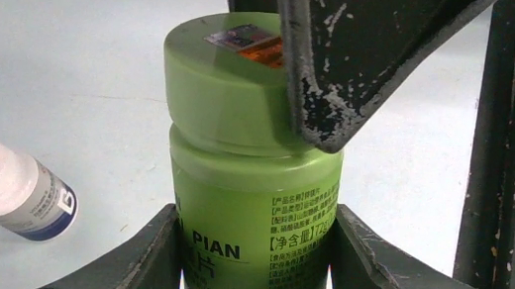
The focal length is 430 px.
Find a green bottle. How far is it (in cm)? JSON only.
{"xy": [256, 182], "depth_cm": 10.5}
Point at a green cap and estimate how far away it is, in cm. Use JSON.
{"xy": [224, 58], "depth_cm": 10.1}
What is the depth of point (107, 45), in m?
0.425
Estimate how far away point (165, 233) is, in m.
0.116
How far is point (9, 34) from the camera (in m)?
0.445
